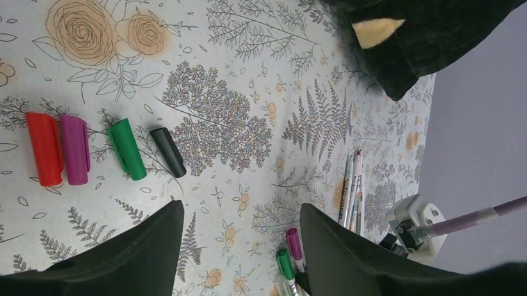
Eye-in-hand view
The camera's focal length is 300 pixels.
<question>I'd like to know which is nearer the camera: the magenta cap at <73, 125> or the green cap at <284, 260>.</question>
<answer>magenta cap</answer>
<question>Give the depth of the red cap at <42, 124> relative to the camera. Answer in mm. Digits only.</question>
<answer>162</answer>
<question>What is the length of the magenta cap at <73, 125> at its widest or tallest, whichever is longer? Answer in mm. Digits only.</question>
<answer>40</answer>
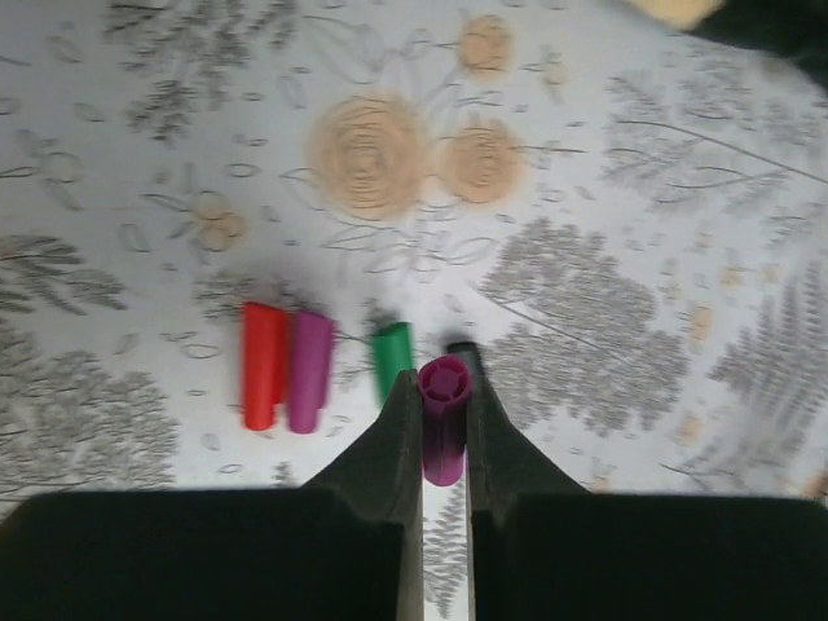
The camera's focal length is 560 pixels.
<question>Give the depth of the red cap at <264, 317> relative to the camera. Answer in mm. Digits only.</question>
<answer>169</answer>
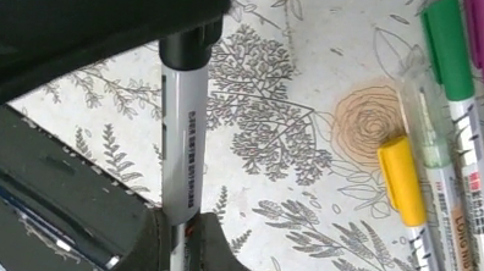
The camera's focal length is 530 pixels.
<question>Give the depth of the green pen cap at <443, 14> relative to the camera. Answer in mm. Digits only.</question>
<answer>201</answer>
